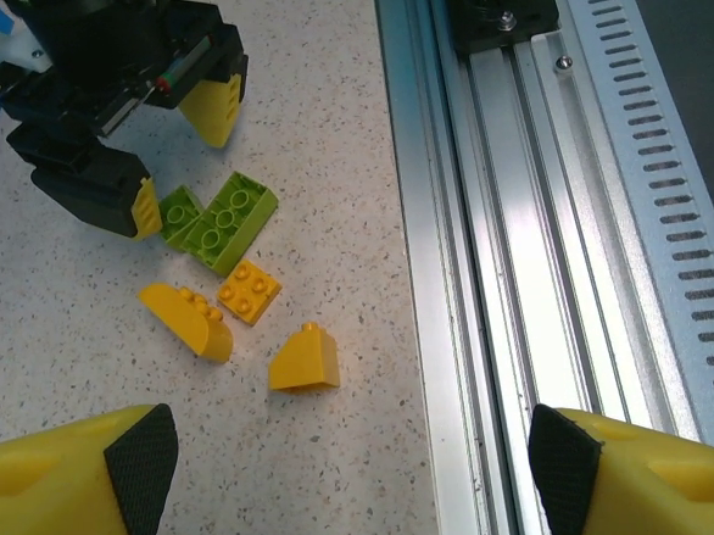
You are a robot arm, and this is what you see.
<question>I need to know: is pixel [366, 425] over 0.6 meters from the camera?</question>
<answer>No</answer>
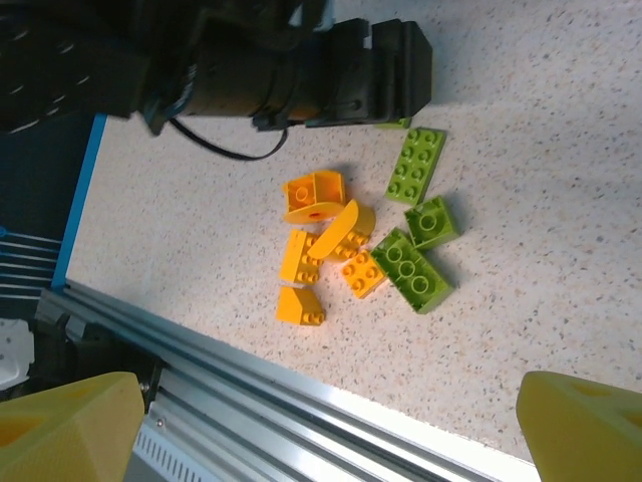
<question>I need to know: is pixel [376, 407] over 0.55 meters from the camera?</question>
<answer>No</answer>
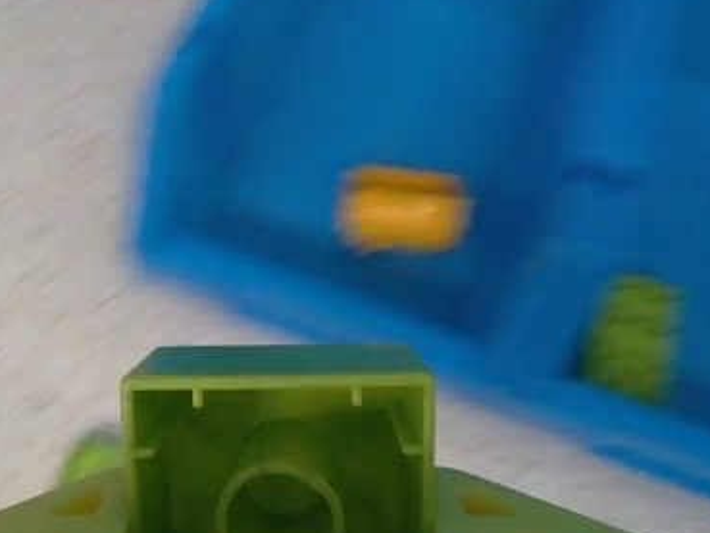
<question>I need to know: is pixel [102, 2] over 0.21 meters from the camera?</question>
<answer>Yes</answer>
